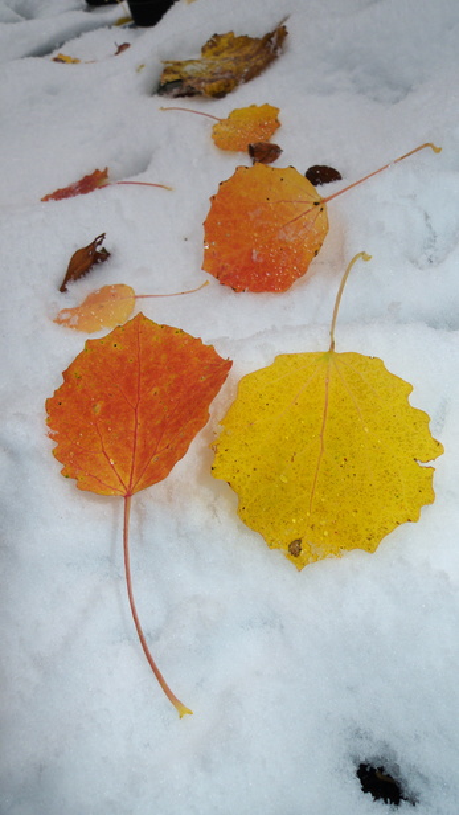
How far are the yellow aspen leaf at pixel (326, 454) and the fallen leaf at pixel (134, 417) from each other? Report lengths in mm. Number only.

51

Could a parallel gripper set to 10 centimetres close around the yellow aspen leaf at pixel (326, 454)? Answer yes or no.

Yes.

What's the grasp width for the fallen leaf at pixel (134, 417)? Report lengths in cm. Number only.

4.2

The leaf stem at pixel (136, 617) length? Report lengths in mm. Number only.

51

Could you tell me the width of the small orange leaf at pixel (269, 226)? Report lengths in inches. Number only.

1.5

